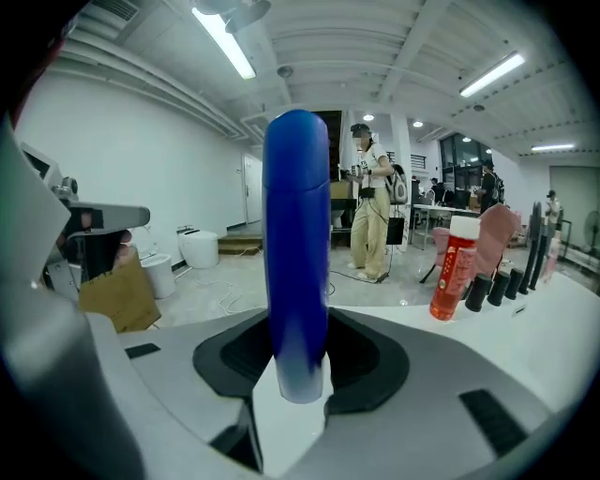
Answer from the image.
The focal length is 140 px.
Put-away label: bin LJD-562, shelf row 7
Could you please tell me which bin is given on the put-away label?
The label gives bin LJD-562.
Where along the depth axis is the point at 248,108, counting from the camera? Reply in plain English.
Approximately 2.22 meters.
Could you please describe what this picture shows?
A gripper's wide-angle camera looks out over a bright white indoor workspace, with a blue cylindrical object up close, a red container with a white cap on a white surface, and people in the background.
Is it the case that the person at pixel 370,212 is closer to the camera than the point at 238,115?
yes
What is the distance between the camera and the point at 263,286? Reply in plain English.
The camera is 1.40 meters from the point at 263,286.
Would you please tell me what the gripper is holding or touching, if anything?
The gripper appears to be holding a blue cylindrical object with a rounded top.
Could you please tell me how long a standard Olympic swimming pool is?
A standard Olympic swimming pool is 50 metres long.
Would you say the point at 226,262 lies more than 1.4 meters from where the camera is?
yes
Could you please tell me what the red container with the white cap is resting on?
A white tabletop
